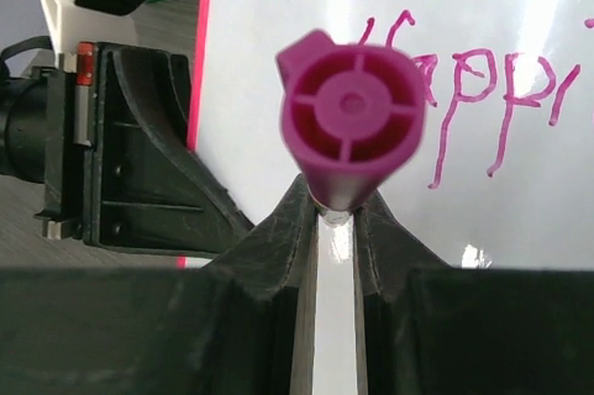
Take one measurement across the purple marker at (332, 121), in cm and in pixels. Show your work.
Physical size ≈ 1.6 cm
Edges: (281, 125), (424, 115)
Size in pixels = √((424 - 281)² + (125 - 115)²) = 143 px
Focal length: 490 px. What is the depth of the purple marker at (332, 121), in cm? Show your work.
Depth = focal length · physical size / size in pixels = 490 · 1.6 / 143 = 5.5 cm
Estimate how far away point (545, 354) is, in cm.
3.1
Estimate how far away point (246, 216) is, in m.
0.238
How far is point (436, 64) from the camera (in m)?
0.197
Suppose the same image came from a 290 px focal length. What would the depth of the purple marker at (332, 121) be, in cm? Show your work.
Depth = focal length · physical size / size in pixels = 290 · 1.6 / 143 = 3.2 cm
